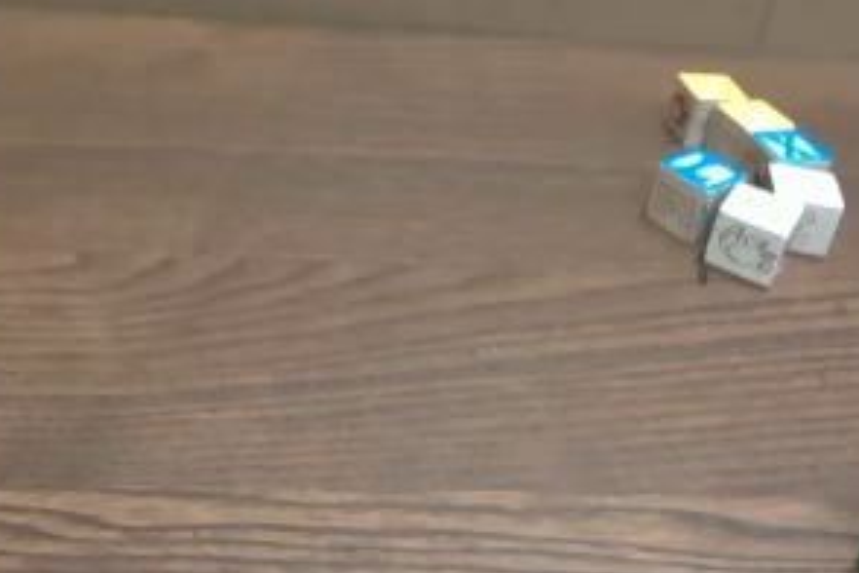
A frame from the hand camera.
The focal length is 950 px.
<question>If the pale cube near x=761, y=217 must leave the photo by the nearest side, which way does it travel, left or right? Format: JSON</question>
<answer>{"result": "right"}</answer>
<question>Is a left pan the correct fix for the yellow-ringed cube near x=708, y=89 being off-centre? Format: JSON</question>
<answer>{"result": "no"}</answer>
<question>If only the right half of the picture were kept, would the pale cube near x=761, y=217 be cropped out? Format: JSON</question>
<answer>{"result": "no"}</answer>
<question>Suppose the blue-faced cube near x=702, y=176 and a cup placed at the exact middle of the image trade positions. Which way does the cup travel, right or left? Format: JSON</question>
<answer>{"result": "right"}</answer>
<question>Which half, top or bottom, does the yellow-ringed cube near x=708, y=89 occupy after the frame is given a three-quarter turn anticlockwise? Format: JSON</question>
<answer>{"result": "bottom"}</answer>
